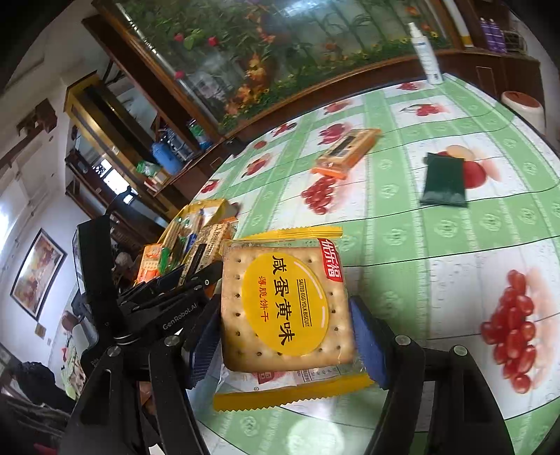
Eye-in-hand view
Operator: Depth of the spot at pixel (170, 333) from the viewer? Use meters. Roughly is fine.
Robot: Depth: 0.13 meters.
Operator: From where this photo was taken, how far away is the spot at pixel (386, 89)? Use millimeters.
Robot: The depth is 428 millimeters.
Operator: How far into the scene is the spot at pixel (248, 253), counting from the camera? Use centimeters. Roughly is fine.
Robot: Its depth is about 12 centimeters.
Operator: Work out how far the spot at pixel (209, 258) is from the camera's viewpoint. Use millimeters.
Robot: That's 226 millimeters.
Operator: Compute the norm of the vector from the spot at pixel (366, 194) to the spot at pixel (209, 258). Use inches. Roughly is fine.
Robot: Roughly 8 inches.
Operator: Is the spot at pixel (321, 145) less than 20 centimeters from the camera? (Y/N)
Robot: N
